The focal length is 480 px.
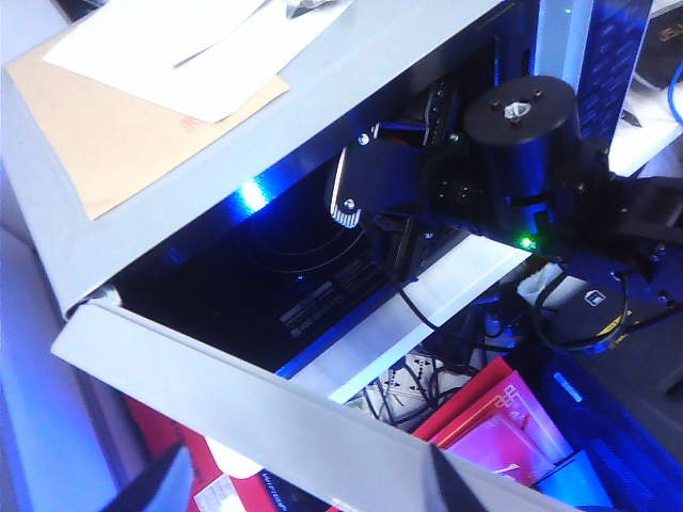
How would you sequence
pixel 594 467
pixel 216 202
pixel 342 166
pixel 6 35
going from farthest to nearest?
pixel 594 467, pixel 6 35, pixel 342 166, pixel 216 202

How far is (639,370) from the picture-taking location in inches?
25.31

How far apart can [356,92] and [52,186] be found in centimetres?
19.8

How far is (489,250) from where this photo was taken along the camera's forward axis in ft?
1.655

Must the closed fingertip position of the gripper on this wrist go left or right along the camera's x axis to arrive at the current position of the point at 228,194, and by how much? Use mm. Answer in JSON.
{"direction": "left", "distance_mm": 58}

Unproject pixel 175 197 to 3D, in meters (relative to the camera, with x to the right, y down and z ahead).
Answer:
(-0.099, -0.034, 0.275)

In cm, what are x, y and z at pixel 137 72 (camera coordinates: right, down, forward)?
(-15.1, -13.1, 34.5)

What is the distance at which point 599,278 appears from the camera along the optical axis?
11.34 inches

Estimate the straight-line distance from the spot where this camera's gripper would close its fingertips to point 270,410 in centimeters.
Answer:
9.6

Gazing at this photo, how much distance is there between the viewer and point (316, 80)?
0.302 m

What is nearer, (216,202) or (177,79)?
(216,202)

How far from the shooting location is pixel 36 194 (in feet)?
0.999

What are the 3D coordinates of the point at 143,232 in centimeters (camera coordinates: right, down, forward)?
(-11.3, -1.4, 26.6)

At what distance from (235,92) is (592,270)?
245 mm

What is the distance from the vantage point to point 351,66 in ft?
0.992

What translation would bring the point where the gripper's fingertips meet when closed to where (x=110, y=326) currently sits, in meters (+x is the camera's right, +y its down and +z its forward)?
(-0.105, -0.005, 0.137)

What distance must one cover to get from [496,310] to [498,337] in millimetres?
54

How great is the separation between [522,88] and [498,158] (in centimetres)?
4.8

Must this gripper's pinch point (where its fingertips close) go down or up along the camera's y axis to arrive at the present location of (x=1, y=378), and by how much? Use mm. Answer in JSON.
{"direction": "down", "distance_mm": 91}

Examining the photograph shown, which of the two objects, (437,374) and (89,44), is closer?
(89,44)

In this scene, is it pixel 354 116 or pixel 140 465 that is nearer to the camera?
pixel 354 116

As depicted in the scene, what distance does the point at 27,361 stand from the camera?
57.8 cm

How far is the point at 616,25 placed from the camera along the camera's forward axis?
34.7 cm

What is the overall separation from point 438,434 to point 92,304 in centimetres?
50.0

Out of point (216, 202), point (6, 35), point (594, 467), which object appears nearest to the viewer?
point (216, 202)

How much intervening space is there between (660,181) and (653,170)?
1.524ft

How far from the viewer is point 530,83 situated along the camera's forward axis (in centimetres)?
28.1
